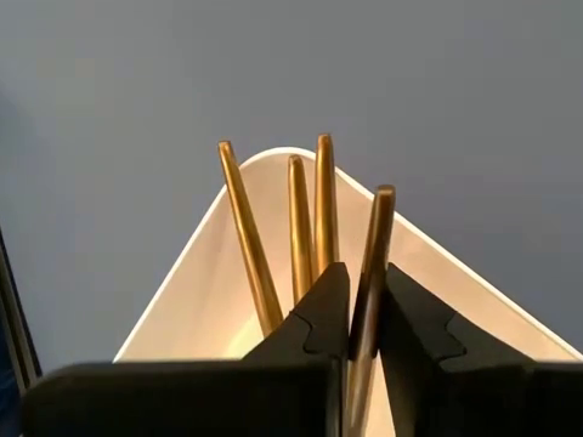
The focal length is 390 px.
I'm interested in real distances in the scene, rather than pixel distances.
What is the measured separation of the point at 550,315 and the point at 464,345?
124 mm

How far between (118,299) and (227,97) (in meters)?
0.14

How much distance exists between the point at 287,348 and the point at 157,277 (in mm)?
201

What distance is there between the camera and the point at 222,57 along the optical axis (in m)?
0.23

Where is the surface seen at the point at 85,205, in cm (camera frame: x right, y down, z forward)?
(-13.7, -0.9, 27.7)

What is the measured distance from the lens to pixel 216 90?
9.21 inches

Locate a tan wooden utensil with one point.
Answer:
(372, 243)

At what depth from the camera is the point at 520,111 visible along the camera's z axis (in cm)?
16.2

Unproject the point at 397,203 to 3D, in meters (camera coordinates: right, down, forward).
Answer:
(0.051, -0.007, 0.184)

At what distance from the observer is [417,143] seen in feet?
0.59

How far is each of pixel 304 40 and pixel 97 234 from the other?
0.593ft

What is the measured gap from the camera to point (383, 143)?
0.619ft

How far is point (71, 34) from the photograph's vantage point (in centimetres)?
29.2

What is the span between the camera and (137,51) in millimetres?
263

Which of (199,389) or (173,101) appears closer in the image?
(199,389)

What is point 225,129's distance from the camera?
0.23m

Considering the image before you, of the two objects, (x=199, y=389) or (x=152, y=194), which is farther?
(x=152, y=194)

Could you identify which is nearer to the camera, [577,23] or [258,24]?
[577,23]
